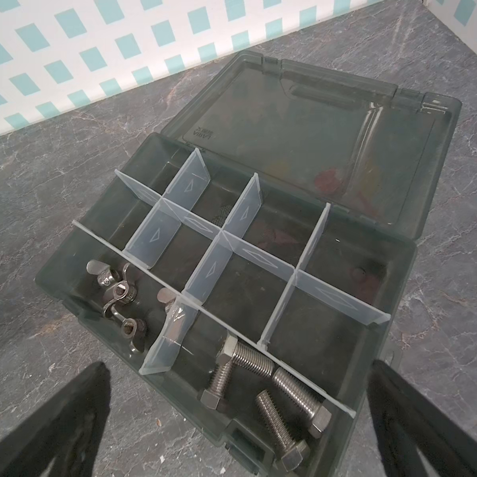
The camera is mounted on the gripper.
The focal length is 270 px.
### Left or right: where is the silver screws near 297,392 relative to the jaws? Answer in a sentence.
Relative to the end effector, the silver screws near 297,392 falls on the right.

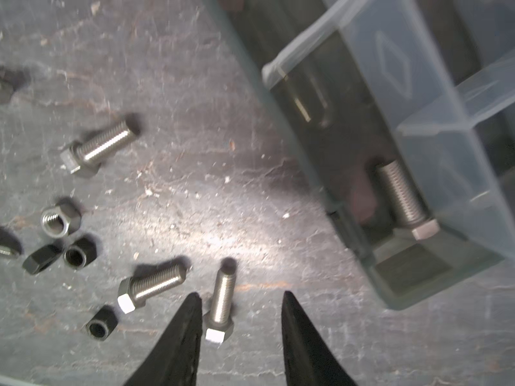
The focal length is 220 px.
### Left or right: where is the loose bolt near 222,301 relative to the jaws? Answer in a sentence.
Relative to the end effector, the loose bolt near 222,301 falls on the left.

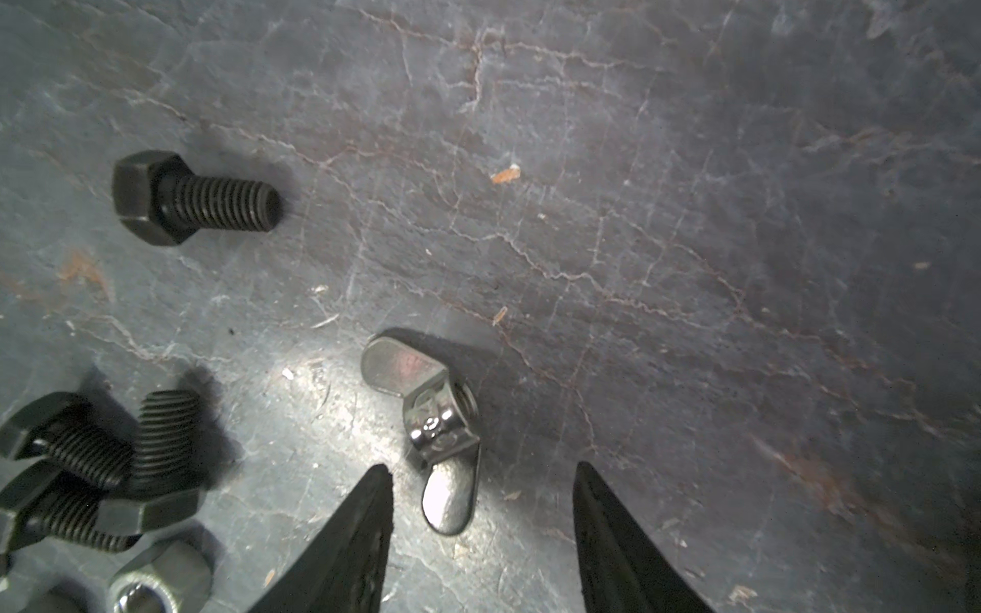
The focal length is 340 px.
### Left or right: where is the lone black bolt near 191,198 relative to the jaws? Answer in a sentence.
Relative to the end effector, the lone black bolt near 191,198 falls on the left.

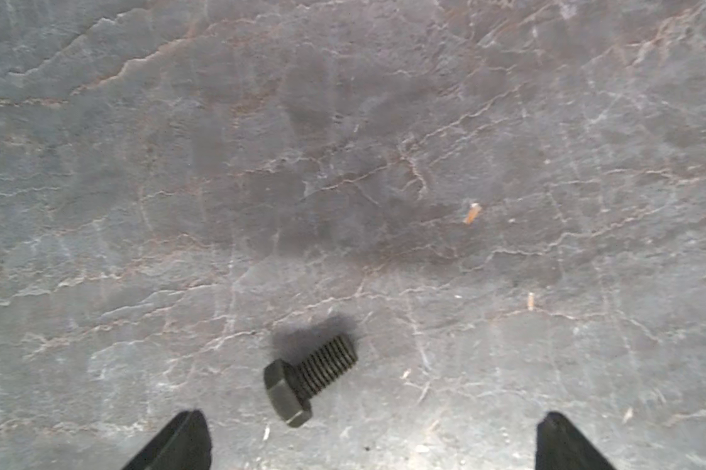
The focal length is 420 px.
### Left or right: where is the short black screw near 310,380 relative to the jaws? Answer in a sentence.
Relative to the end effector, the short black screw near 310,380 falls on the left.

